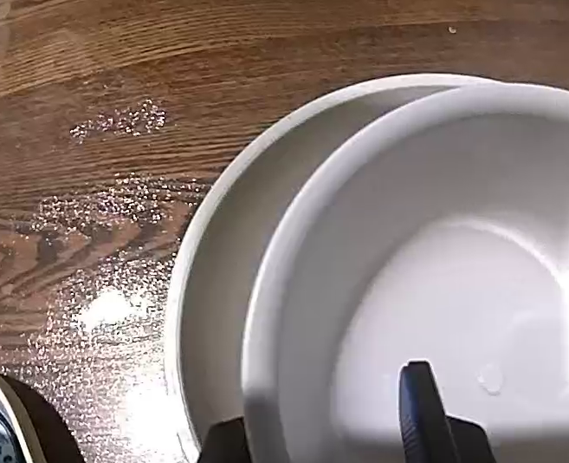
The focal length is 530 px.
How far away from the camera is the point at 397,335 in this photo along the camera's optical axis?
12.0cm

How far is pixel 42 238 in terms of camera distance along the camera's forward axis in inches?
7.18

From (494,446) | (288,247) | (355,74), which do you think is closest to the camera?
(288,247)

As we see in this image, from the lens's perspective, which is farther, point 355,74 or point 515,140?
point 355,74

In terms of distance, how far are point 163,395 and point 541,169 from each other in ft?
0.413

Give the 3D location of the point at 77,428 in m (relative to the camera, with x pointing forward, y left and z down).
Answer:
(0.153, 0.068, 0.062)

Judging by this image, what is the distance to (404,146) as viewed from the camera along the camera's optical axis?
99 mm

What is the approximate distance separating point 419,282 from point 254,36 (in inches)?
5.73

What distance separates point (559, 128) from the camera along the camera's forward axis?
100 mm

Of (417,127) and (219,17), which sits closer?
(417,127)

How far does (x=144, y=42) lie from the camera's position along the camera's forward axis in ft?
0.732

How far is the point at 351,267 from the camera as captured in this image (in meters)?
0.112

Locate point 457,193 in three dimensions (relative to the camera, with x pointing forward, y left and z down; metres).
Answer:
(0.117, -0.040, -0.009)

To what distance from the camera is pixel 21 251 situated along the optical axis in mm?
181

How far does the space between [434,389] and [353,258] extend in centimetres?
3.2

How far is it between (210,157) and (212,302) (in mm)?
91

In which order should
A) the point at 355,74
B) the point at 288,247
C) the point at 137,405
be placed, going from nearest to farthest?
the point at 288,247 < the point at 137,405 < the point at 355,74

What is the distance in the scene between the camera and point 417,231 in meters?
0.121

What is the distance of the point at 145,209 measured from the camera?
0.609ft

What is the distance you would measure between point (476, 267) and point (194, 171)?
0.109 metres

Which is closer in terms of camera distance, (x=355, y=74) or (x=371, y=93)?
(x=371, y=93)

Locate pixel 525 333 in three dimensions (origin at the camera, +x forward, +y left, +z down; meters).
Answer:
(0.122, -0.060, 0.026)

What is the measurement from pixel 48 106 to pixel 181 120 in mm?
64
